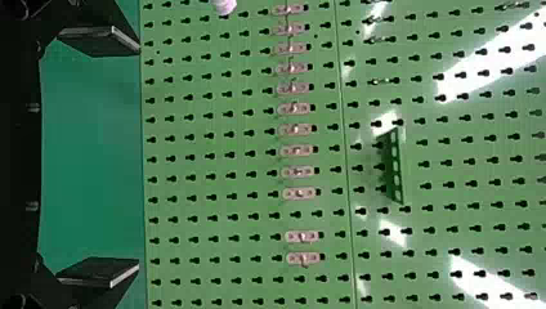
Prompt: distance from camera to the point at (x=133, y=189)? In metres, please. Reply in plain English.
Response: The point at (x=133, y=189) appears at a camera distance of 0.657 metres.

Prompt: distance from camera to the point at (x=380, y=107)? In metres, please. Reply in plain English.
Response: The point at (x=380, y=107) appears at a camera distance of 0.650 metres.

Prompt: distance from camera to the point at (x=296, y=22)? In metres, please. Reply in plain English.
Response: The point at (x=296, y=22) appears at a camera distance of 0.680 metres.

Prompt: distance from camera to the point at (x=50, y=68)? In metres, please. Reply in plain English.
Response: The point at (x=50, y=68) appears at a camera distance of 0.458 metres.

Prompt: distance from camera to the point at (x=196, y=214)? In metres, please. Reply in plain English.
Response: The point at (x=196, y=214) appears at a camera distance of 0.678 metres.

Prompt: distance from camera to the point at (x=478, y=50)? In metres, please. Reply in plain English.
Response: The point at (x=478, y=50) appears at a camera distance of 0.642 metres.

